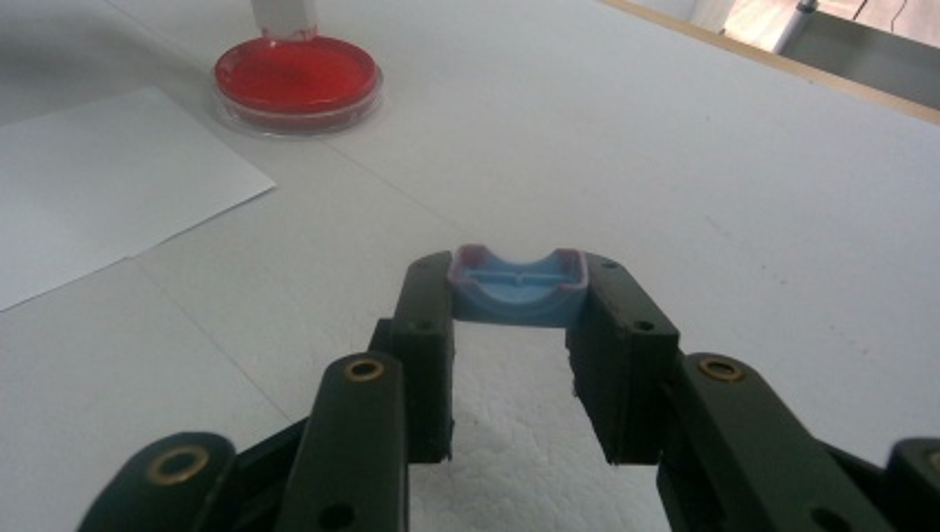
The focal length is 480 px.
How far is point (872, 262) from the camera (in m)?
0.205
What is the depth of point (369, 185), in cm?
20.1
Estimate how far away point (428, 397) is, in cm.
6.5
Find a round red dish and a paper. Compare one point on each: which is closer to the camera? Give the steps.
Round red dish: pixel (298, 85), depth ≈ 22.7 cm
Paper: pixel (118, 171), depth ≈ 18.9 cm
Comparison: 18.9 < 22.7
Closer: paper
